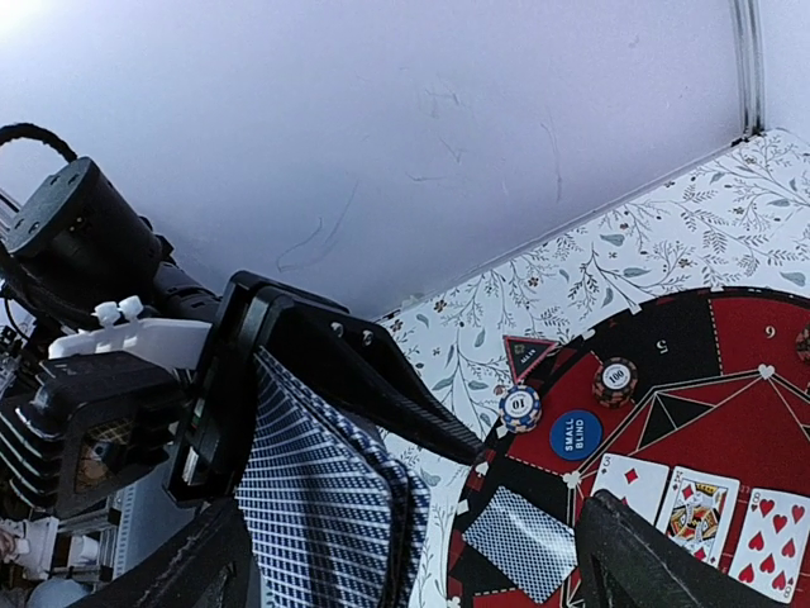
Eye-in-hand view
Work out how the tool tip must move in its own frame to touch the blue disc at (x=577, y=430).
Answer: right 15.5 centimeters, down 17.2 centimeters and forward 21.3 centimeters
